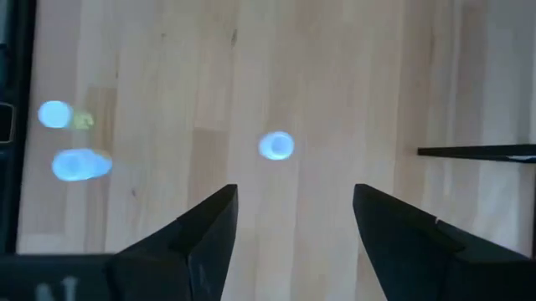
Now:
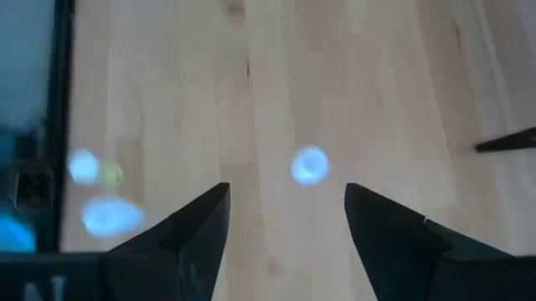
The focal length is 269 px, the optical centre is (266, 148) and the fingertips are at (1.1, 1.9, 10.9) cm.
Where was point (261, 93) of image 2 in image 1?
[243, 65]
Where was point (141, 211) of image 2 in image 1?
[109, 160]
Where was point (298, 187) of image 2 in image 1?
[263, 162]
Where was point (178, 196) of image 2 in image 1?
[148, 153]
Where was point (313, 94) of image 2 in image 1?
[292, 76]
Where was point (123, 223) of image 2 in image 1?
[91, 170]
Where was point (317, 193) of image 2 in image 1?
[280, 170]
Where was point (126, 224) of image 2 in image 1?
[94, 171]
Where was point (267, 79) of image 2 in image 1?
[251, 53]
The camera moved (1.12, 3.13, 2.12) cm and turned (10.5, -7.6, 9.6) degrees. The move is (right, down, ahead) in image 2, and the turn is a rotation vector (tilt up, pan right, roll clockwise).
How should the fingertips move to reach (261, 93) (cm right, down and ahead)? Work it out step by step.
In image 1: (243, 65)
Lens distortion: small
Corrected for the turn = (243, 65) rotated by (-10.5, 7.6, -9.6) degrees = (270, 119)
Parallax in y = 119 - 93 = 26 px
Pixels from centre = 119 - 148 = -29 px
Depth = (focal length · move down - pixels from centre · move ahead) / parallax = (269 · 3.13 - (-29) · 2.12) / 26 = (841.97 - (-61.48)) / 26 = 903.45 / 26 = 34.7 cm
Right of the camera = (x - centre x) · depth / focal length = (261 - 266) · 34.7 / 269 = -0.6 cm
Down from the camera = (y - centre y) · depth / focal length = (93 - 148) · 34.7 / 269 = -7.1 cm
From the fingertips = (right, down, depth) - fingertips = (-0.6, -7.1, 34.7) - (1.1, 1.9, 10.9) = (-1.7, -9.0, 23.8) cm
Between the fingers? no
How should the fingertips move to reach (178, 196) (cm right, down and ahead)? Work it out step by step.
In image 1: (148, 153)
Lens distortion: small
Corrected for the turn = (148, 153) rotated by (-10.5, 7.6, -9.6) degrees = (192, 218)
Parallax in y = 218 - 196 = 22 px
Pixels from centre = 218 - 148 = 70 px
Depth = (focal length · move down - pixels from centre · move ahead) / parallax = (269 · 3.13 - 70 · 2.12) / 22 = (841.97 - 148.4) / 22 = 693.57 / 22 = 31.5 cm
Right of the camera = (x - centre x) · depth / focal length = (178 - 266) · 31.5 / 269 = -10.3 cm
Down from the camera = (y - centre y) · depth / focal length = (196 - 148) · 31.5 / 269 = 5.6 cm
From the fingertips = (right, down, depth) - fingertips = (-10.3, 5.6, 31.5) - (1.1, 1.9, 10.9) = (-11.4, 3.7, 20.6) cm
Between the fingers? no
